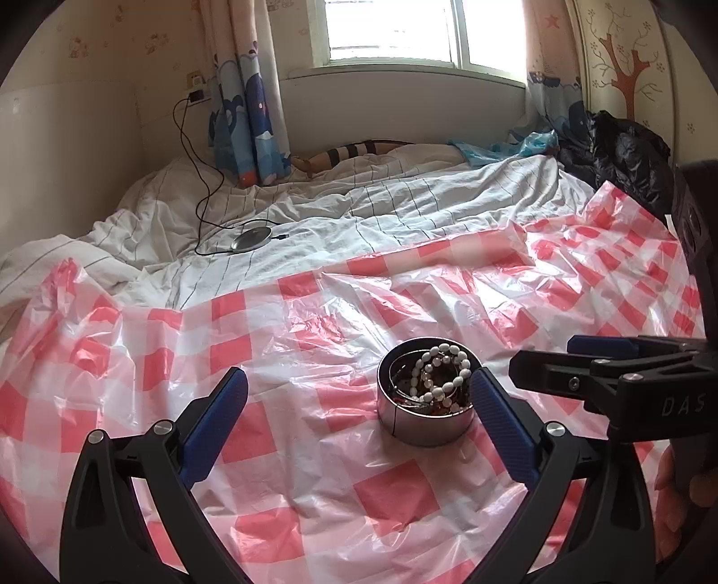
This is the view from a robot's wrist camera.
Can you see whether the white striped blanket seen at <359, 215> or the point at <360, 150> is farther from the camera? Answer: The point at <360, 150>.
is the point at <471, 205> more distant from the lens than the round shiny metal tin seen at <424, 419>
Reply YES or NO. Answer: YES.
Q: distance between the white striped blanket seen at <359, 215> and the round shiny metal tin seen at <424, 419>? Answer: 56.3 cm.
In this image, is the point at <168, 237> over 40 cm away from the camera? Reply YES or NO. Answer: YES.
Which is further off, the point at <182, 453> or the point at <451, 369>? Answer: The point at <451, 369>.
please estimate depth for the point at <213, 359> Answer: 29.6 cm.
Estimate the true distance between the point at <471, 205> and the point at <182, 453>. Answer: 69.0 cm.
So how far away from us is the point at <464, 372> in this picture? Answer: 21.9 cm.
